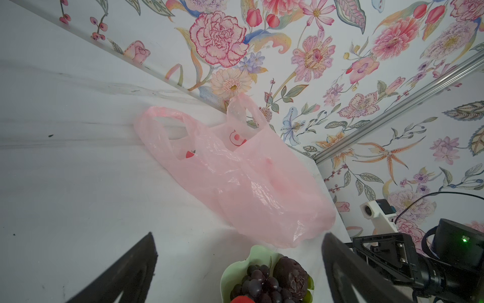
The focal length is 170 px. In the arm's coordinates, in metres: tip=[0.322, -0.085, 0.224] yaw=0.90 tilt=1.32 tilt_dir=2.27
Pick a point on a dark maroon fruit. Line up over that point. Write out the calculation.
Dark maroon fruit: at (291, 276)
Going straight down, the gripper lands at: (132, 294)
Offset right in the image ≈ 0.206 m
Offset up in the image ≈ 0.025 m
Image right, in the arm's axes = (cos(yaw), sin(yaw)) = (cos(0.90), sin(0.90)) = (0.622, 0.783)
Image up, in the arm's axes = (-sin(yaw), cos(yaw)) = (-0.783, 0.622)
Move = offset right × image right + offset up × image up = 0.206 × (0.622, 0.783) + 0.025 × (-0.783, 0.622) = (0.109, 0.177) m
Goal = tip + move = (0.322, -0.085) + (0.109, 0.177) = (0.431, 0.092) m
Distance to move = √(0.109² + 0.177²) = 0.208 m
Already lined up (within 0.02 m)? 0.208 ≥ 0.02, so no
